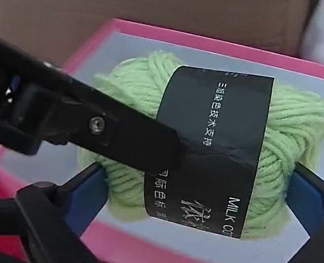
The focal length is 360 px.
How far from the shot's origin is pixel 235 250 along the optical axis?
0.313 m

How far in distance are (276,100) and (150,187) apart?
0.055 m

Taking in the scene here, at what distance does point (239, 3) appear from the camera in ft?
1.058

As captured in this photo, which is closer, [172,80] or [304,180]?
[304,180]

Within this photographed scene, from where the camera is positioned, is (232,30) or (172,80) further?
(232,30)

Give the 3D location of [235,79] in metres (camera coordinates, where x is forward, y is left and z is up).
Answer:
(0.127, -0.026, 0.018)

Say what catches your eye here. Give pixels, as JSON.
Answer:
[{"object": "black paper band", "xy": [218, 142]}]

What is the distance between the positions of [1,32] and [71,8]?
158 millimetres

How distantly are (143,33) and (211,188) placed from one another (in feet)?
0.925

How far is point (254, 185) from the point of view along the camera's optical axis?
0.122m

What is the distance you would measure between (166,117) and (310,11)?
0.289 m

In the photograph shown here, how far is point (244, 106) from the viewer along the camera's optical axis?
0.119 m

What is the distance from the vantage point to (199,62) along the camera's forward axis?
366mm

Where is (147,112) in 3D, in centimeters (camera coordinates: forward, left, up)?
(13.5, 0.6, 0.7)

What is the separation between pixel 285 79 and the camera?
0.332 metres

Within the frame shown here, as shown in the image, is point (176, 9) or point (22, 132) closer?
point (22, 132)

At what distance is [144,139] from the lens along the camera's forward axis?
11.8cm

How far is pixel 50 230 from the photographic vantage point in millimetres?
75
